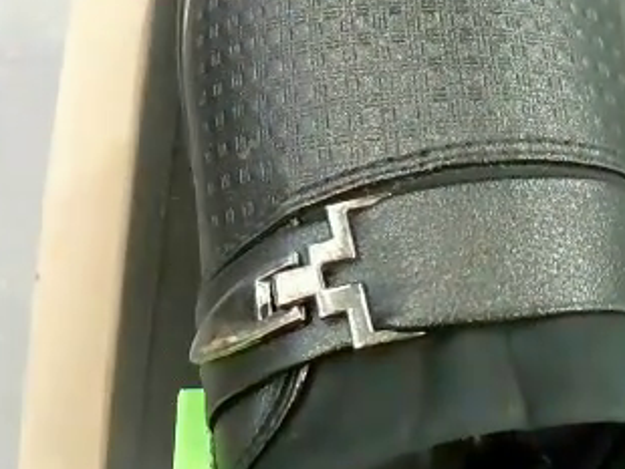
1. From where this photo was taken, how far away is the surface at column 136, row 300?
Roughly 202 millimetres
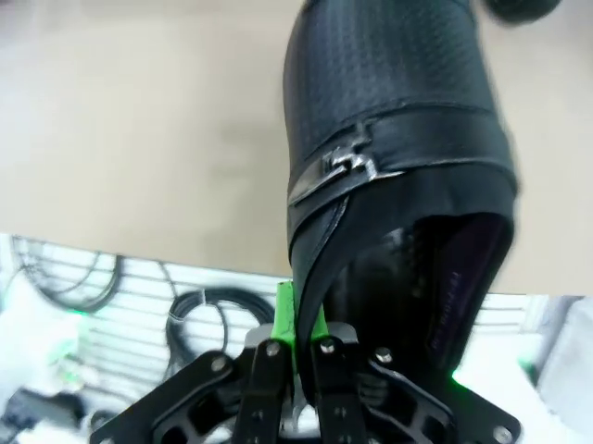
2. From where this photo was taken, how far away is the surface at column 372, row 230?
Roughly 97 millimetres
